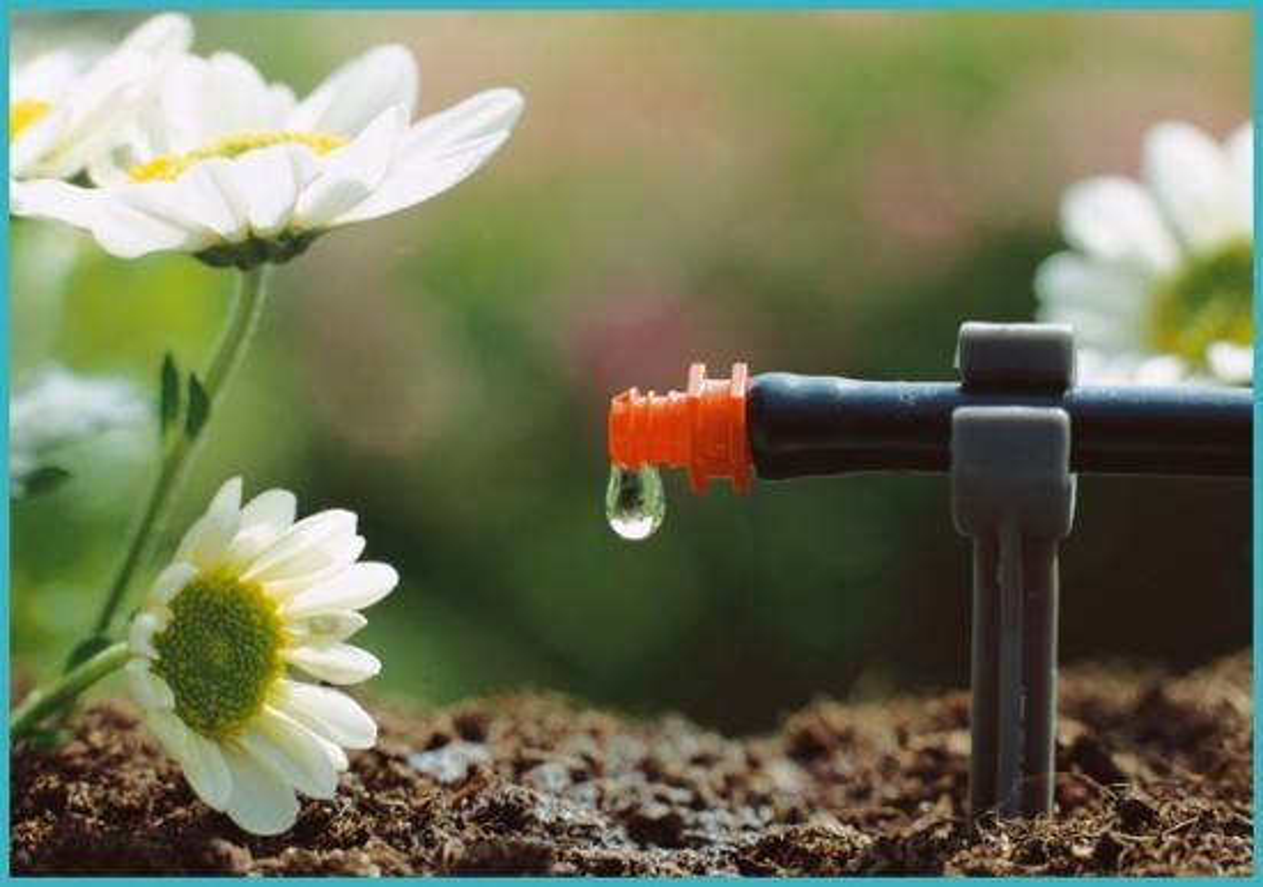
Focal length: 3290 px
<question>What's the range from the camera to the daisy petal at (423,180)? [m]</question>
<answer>0.237m or so.</answer>
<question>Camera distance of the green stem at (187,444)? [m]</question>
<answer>The depth is 0.247m.</answer>
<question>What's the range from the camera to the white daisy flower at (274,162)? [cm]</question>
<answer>I'd estimate 23.3cm.</answer>
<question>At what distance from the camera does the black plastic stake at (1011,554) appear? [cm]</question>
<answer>Somewhere near 23.5cm.</answer>
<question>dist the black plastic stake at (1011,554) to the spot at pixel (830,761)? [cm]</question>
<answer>I get 6.0cm.</answer>
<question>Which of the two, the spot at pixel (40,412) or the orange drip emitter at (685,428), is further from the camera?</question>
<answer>The spot at pixel (40,412), by depth.</answer>
